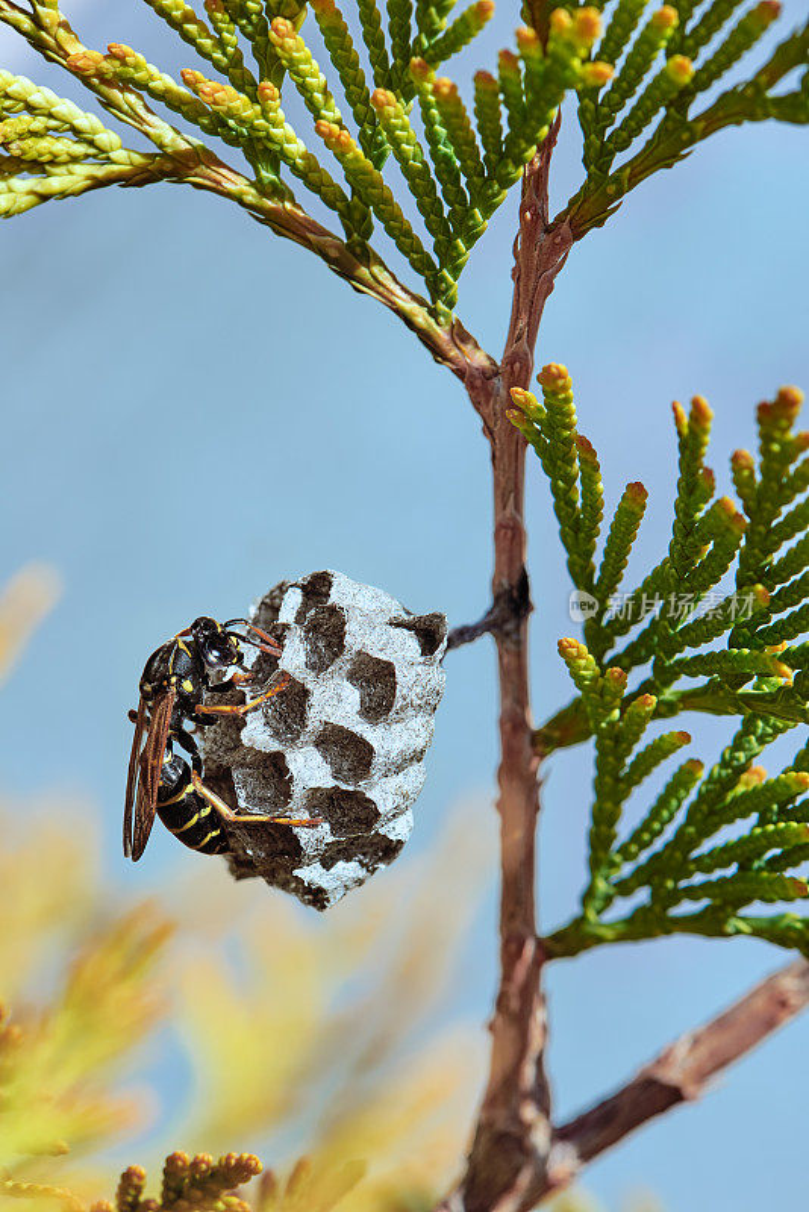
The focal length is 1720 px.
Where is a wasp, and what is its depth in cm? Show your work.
Pixel: (176, 724)
Opposite edges: (134, 861), (212, 618)
Size in pixels = sqrt((212 - 134)^2 + (861 - 618)^2) = 255 px
Actual size ≈ 1.6 cm
Distance from the camera = focal length * actual size / size in pixels = 1720 * 1.6 / 255 = 10.8 cm
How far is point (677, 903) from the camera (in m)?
0.107
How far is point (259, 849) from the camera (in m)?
0.104
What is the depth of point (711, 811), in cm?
10.7
